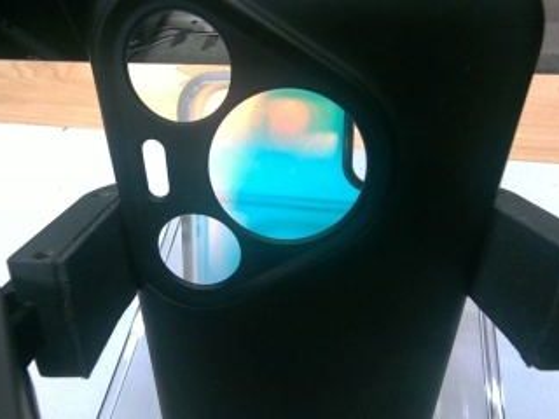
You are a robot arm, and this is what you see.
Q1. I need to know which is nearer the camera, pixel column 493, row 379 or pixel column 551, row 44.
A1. pixel column 493, row 379

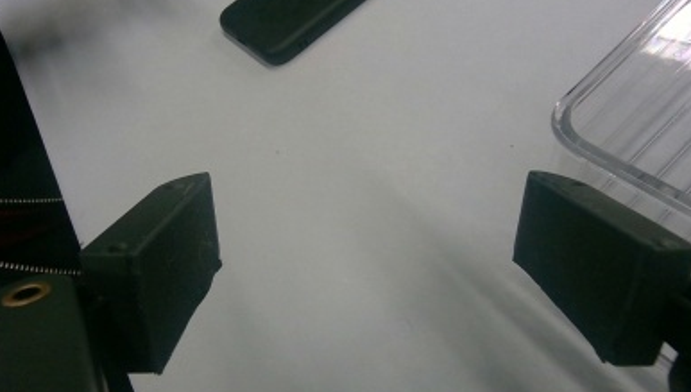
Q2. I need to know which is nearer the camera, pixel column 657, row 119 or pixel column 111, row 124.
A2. pixel column 657, row 119

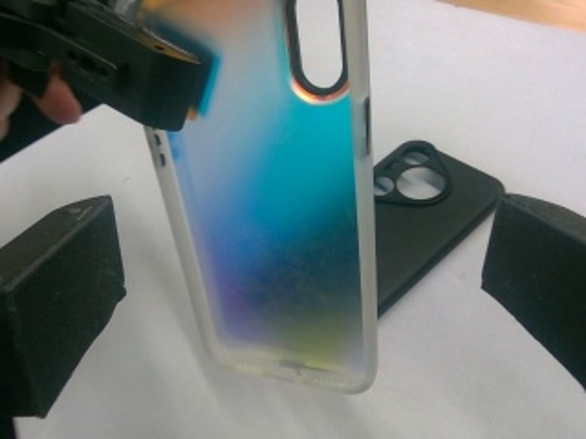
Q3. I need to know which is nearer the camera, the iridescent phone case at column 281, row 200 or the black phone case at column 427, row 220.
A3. the iridescent phone case

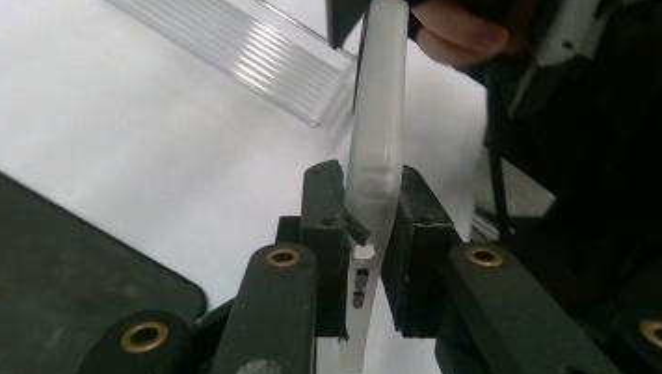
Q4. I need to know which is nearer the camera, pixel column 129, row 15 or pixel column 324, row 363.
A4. pixel column 324, row 363

